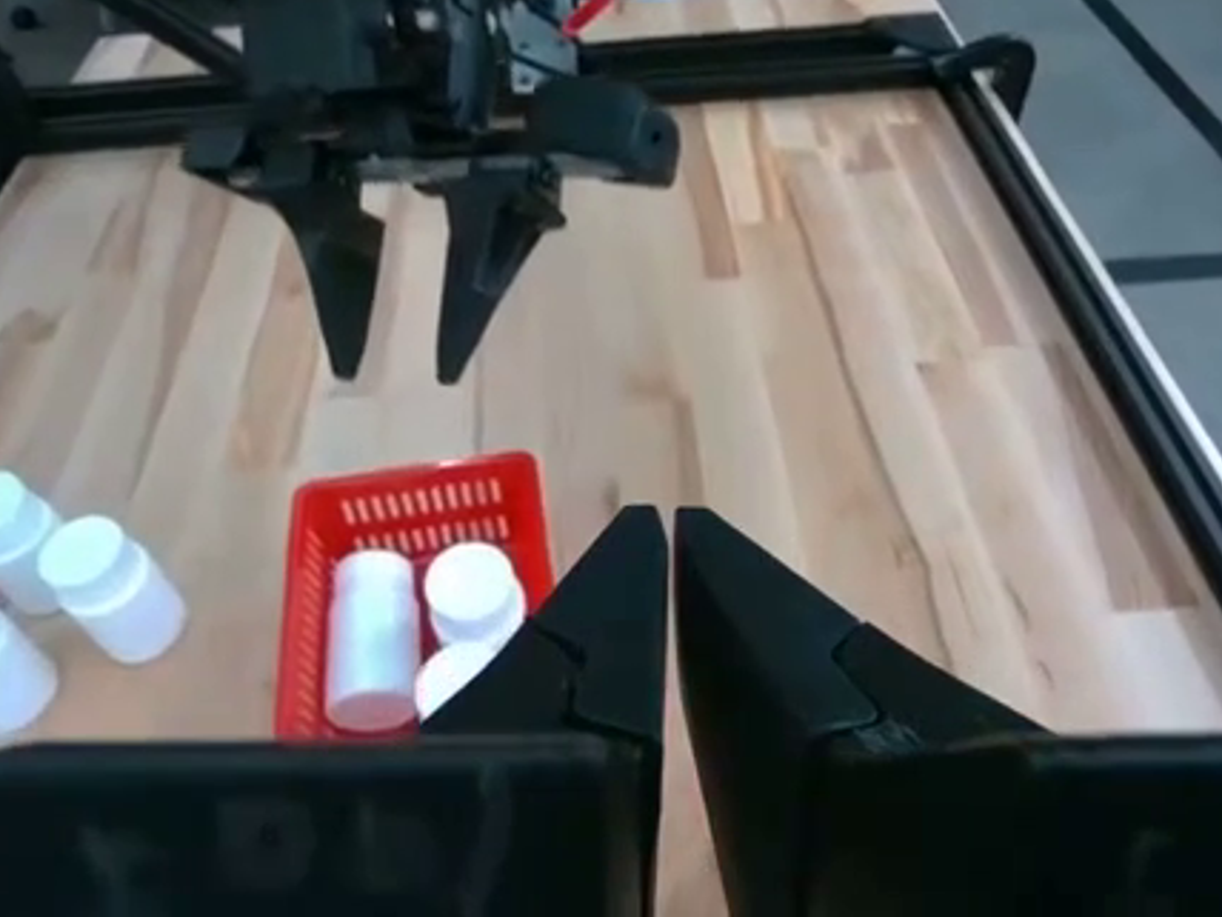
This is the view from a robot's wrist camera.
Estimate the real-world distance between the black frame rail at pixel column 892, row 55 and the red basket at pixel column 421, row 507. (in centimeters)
53.3 cm
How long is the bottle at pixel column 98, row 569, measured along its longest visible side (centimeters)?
7.5 cm
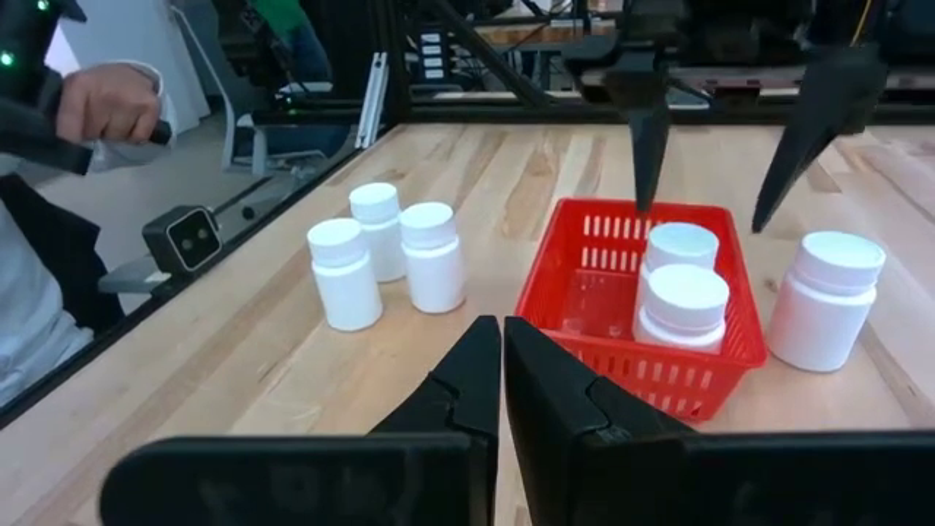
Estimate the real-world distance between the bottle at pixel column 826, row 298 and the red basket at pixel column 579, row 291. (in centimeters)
14.6 cm
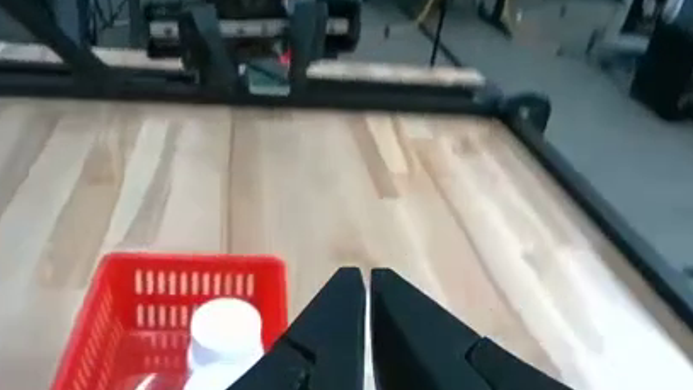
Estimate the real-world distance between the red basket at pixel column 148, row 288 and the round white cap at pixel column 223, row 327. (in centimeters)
9.5 cm
